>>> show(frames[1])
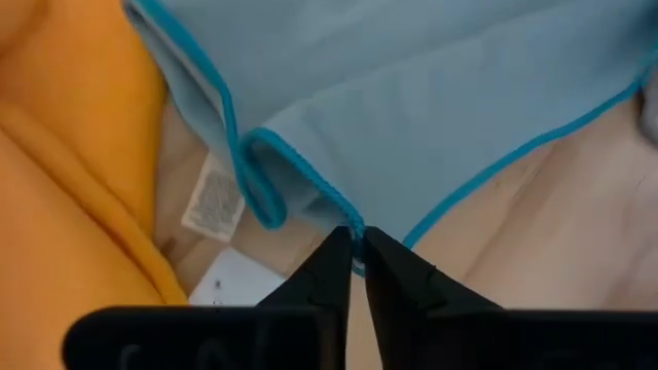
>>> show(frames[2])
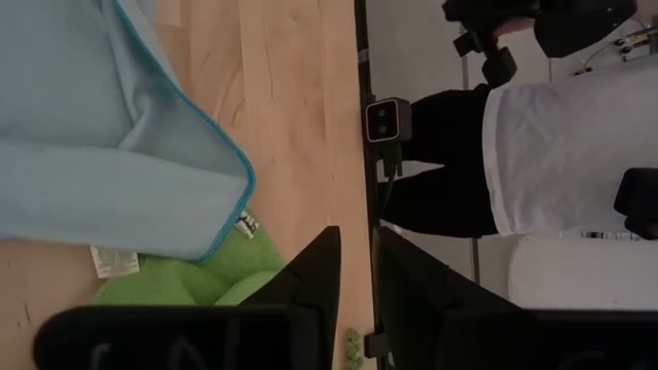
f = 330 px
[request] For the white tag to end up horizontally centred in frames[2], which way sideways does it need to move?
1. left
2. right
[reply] 2. right
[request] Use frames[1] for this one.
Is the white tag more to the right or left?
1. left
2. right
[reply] 1. left
